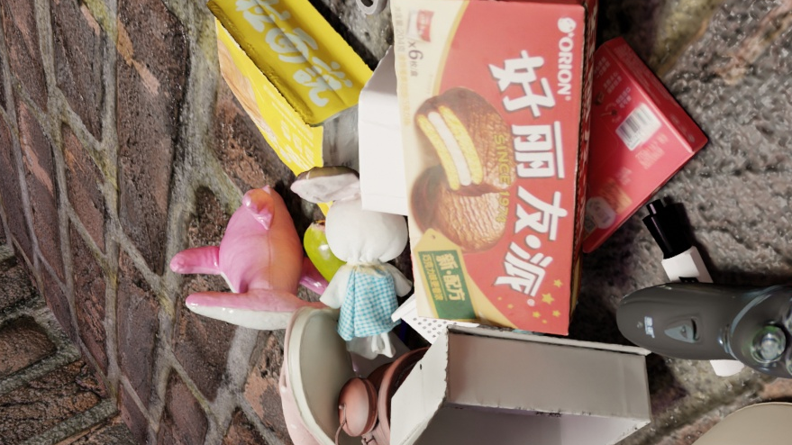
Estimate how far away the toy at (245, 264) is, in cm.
91.1
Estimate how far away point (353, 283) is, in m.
0.731
